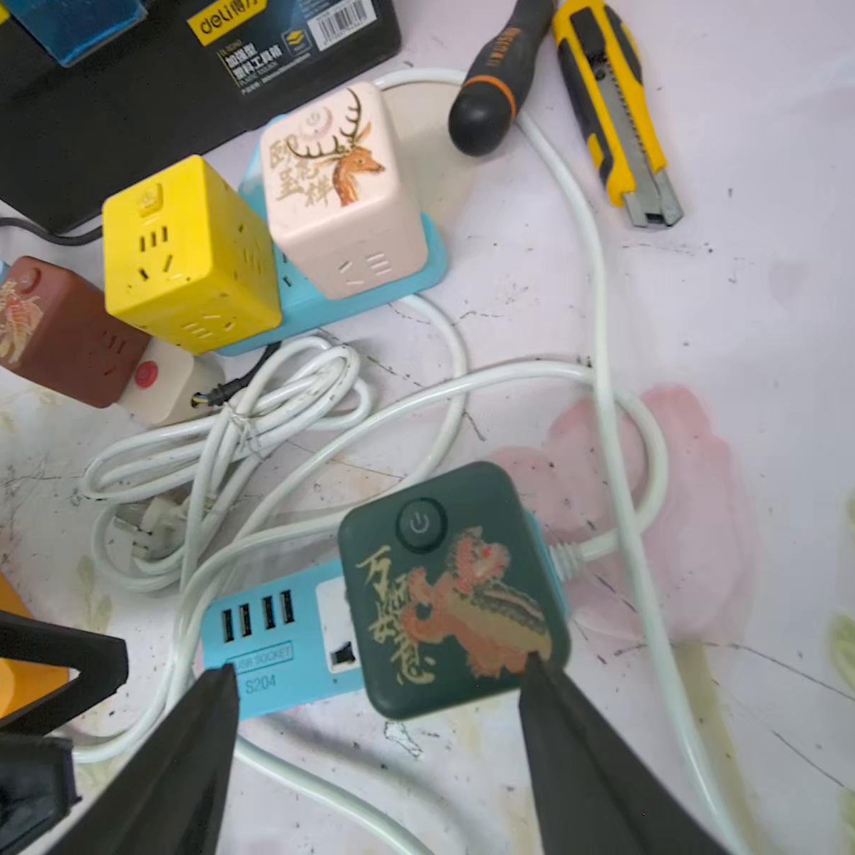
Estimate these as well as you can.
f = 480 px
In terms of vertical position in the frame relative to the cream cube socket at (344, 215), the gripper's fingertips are further down.
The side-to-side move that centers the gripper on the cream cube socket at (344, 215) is 1.3 centimeters to the left.
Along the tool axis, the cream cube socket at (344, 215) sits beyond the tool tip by 13.8 centimeters.
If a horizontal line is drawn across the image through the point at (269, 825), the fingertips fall above it.
